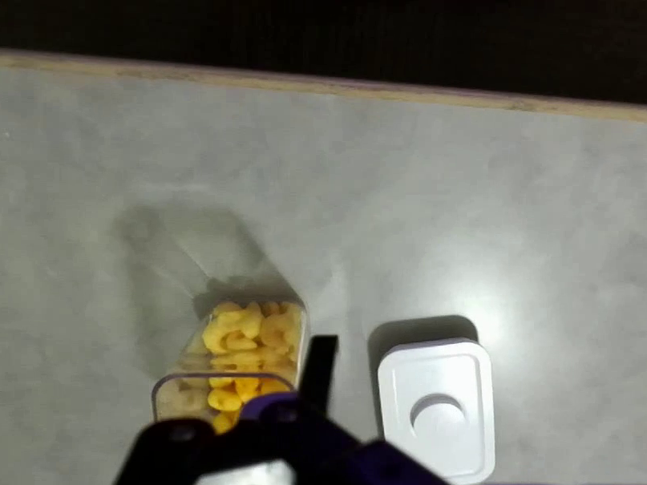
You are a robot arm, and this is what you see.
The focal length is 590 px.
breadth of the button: 51 mm
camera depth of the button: 562 mm
